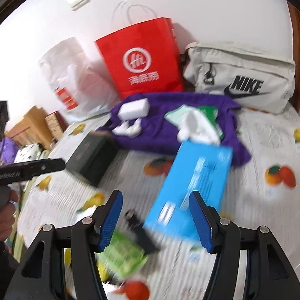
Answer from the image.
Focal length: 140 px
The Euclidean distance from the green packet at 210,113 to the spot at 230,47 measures two hundred three millimetres.
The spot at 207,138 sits two hundred forty-nine millimetres from the camera.
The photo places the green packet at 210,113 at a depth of three hundred thirty-six millimetres.
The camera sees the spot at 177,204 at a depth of one hundred seventy millimetres.
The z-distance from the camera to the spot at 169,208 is one hundred seventy millimetres.
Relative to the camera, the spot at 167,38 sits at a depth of three hundred two millimetres.
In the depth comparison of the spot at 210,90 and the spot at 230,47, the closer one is the spot at 230,47.
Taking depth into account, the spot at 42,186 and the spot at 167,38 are five hundred eighty-eight millimetres apart.
